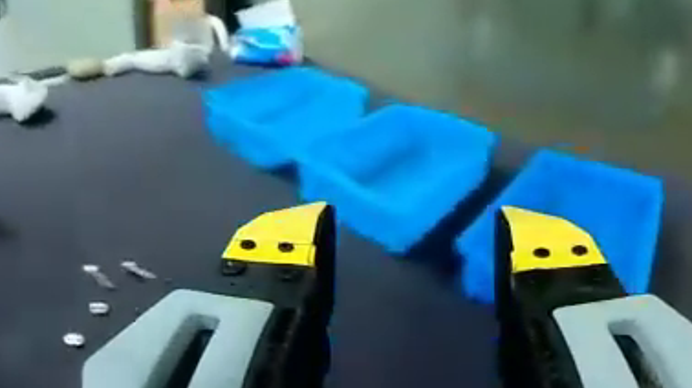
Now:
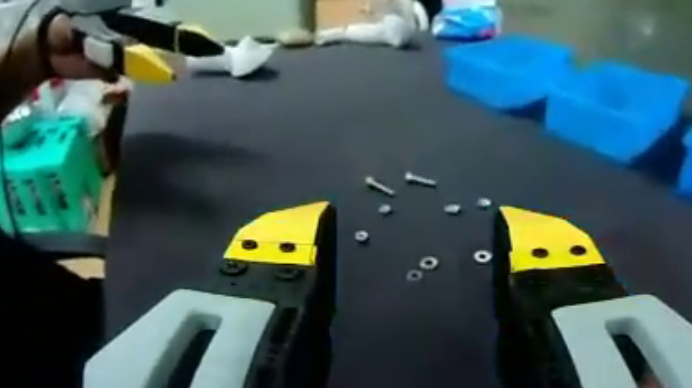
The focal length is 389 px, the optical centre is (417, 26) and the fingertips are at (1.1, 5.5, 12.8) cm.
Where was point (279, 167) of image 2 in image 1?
[26, 241]
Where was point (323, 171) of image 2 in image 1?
[65, 247]
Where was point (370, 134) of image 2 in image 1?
[120, 201]
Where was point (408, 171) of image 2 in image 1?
[129, 259]
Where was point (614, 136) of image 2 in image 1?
[383, 217]
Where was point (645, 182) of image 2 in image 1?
[424, 277]
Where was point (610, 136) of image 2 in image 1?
[378, 217]
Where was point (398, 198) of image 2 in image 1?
[117, 293]
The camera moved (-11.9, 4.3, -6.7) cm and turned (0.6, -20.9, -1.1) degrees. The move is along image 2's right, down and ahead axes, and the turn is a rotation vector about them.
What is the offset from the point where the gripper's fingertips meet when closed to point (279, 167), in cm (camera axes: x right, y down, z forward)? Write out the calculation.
In image 1: (26, 241)
Lens distortion: too large to triangulate
Depth ≈ 30.7 cm
Right of the camera ≈ -12.0 cm
Down from the camera ≈ 12.2 cm
Offset = (right, down, depth) - fingertips = (-12.0, 12.2, 30.7) - (1.1, 5.5, 12.8) = (-13.1, 6.7, 17.9) cm
Would closing now pinch that exact spot? no
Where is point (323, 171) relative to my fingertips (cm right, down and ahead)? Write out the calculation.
In image 1: (65, 247)
Lens distortion: too large to triangulate
Depth ≈ 30.9 cm
Right of the camera ≈ -8.0 cm
Down from the camera ≈ 12.3 cm
Offset = (right, down, depth) - fingertips = (-8.0, 12.3, 30.9) - (1.1, 5.5, 12.8) = (-9.1, 6.8, 18.1) cm
Would closing now pinch that exact spot? no
